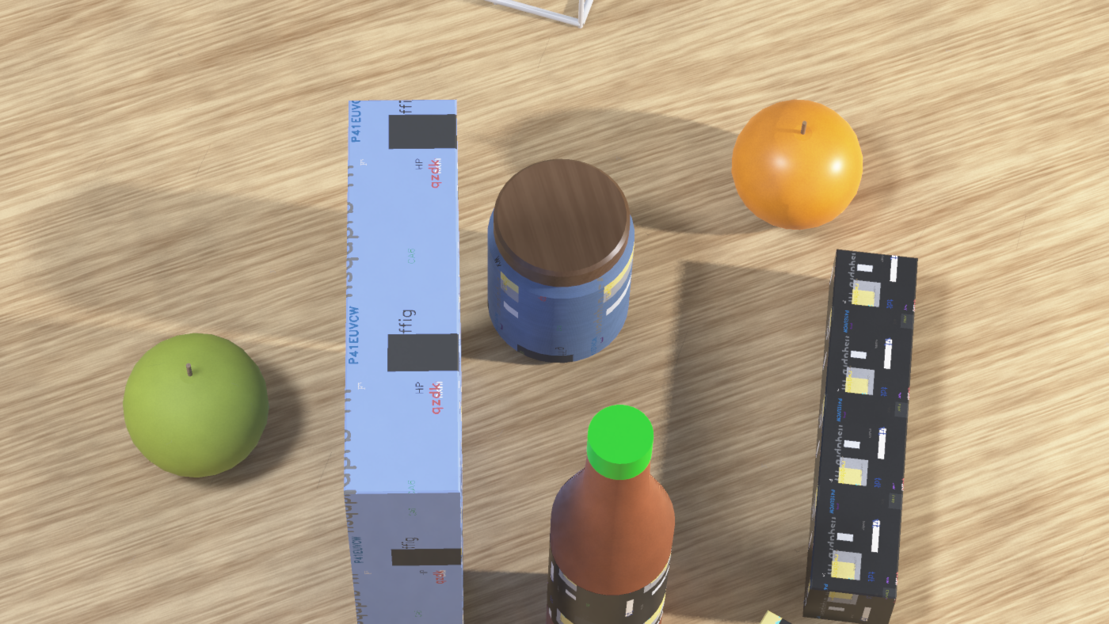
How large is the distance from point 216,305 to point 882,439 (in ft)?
1.23

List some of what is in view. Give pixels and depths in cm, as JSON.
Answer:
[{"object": "jar", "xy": [559, 260], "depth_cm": 150.0}, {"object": "box", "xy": [861, 439], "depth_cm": 152.1}]

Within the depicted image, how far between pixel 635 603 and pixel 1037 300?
13.36 inches

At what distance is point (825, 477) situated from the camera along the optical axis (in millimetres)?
1510

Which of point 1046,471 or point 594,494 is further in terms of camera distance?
point 1046,471

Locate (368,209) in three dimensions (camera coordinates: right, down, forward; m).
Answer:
(-0.085, -0.047, 1.315)

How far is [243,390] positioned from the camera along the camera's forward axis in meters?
1.50

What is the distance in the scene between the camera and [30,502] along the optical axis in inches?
60.49

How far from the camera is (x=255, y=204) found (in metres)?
1.63

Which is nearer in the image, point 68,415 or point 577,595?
point 577,595

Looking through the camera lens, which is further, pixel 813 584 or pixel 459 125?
pixel 459 125

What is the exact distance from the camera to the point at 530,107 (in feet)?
5.46

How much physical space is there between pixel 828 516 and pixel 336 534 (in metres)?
0.26

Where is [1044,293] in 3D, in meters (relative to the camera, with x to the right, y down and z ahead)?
(0.274, -0.010, 1.611)

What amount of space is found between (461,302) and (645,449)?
319 millimetres

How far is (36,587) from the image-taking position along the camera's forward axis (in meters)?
1.51

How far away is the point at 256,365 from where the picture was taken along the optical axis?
1526 mm

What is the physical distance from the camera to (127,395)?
1.51 metres
